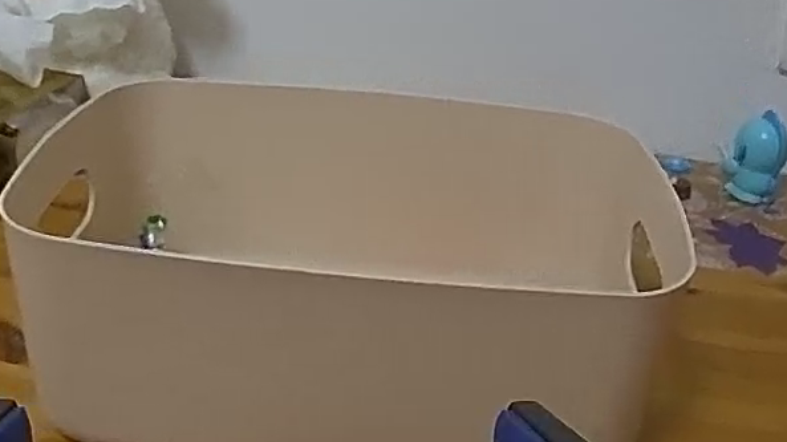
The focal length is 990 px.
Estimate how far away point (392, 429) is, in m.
0.40
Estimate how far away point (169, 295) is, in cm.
38.5
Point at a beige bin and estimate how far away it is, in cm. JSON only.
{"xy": [382, 213], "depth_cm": 57.4}
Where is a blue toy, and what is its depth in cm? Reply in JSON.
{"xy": [758, 153], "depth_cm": 70.2}
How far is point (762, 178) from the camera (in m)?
0.71
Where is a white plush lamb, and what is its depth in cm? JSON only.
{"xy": [72, 3], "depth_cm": 73.3}
